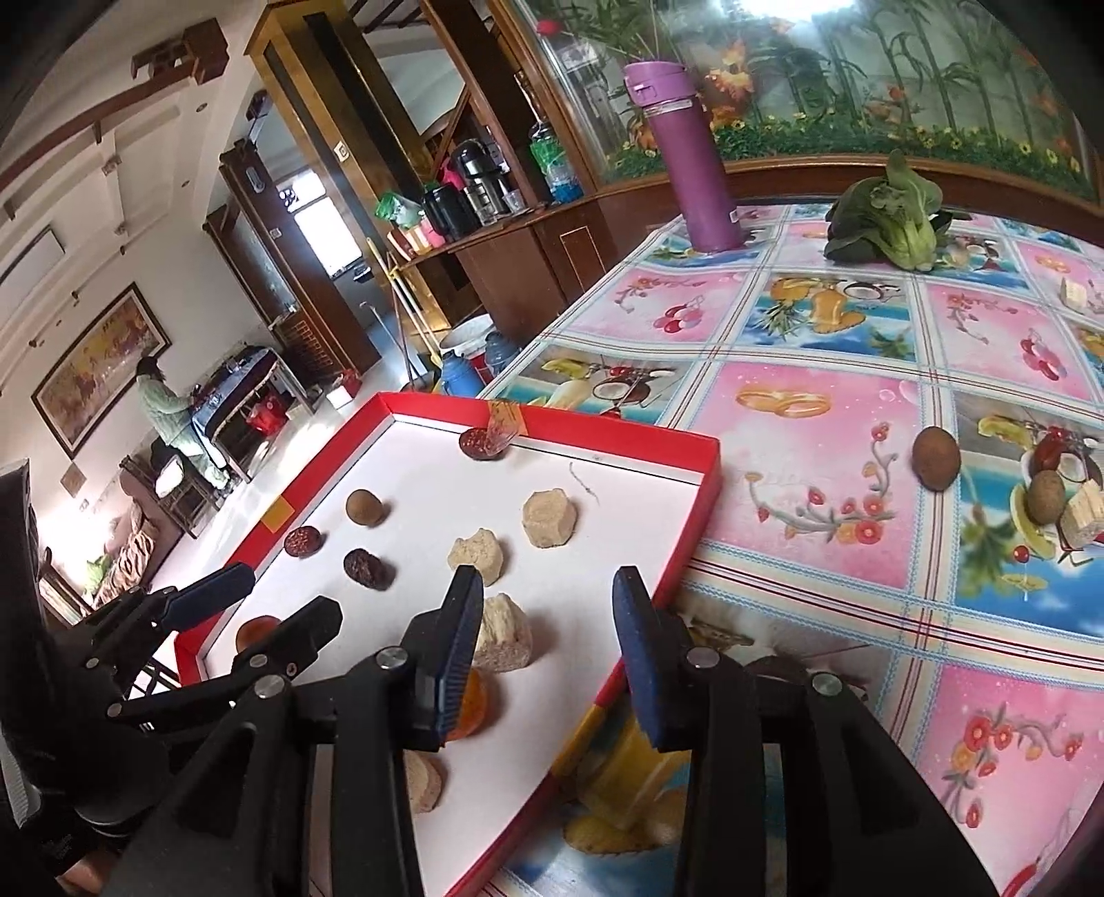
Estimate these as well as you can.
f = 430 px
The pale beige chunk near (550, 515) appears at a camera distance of eighteen centimetres.
